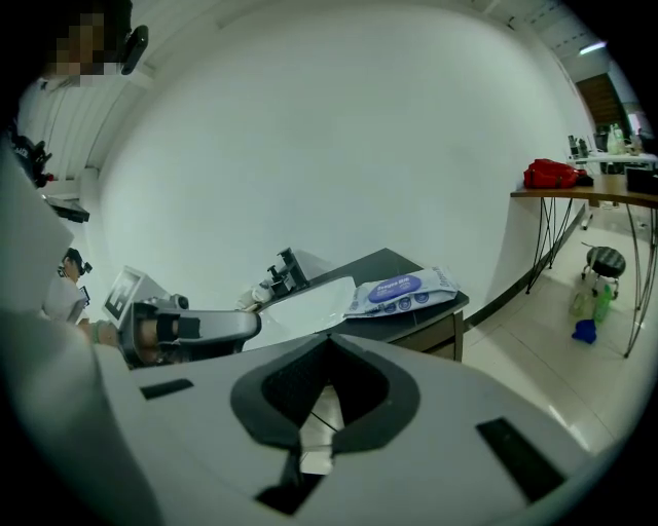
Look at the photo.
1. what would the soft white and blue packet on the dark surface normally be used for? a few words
wiping things clean
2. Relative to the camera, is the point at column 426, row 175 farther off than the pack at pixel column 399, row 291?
yes
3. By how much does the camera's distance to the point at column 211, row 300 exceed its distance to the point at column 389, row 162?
0.171m, approximately.
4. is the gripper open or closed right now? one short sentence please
the gripper looks open, with a gap between its jaws.
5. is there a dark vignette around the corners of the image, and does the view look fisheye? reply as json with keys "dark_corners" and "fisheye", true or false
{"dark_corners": true, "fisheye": true}
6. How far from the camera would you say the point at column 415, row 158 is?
The camera is 0.572m from the point at column 415, row 158.
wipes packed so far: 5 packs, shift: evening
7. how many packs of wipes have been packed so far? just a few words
5 packs
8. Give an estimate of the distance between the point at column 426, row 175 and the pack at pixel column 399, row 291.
Roughly 0.621m.
